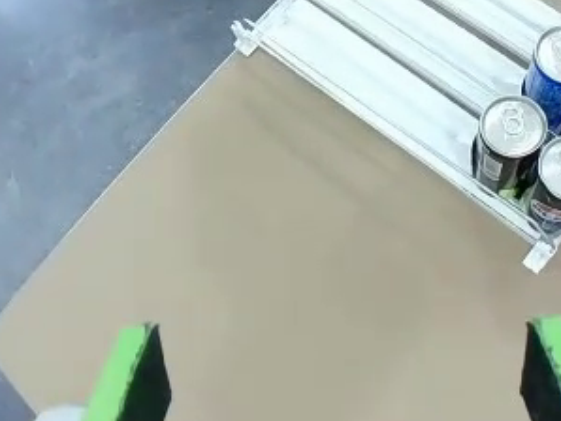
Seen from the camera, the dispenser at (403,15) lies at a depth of 0.660 metres.
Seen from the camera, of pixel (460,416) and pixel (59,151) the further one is pixel (59,151).
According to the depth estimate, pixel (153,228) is 0.665 metres from the camera.
